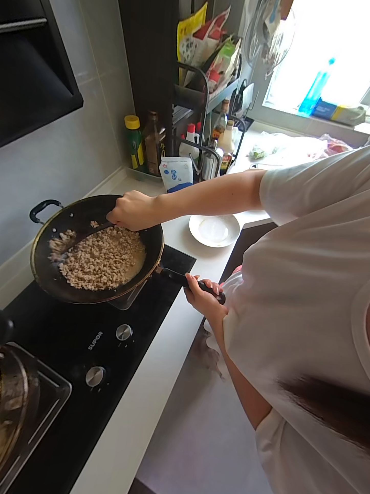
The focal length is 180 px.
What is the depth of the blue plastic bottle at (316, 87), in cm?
94.9
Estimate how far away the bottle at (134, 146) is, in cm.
72.4
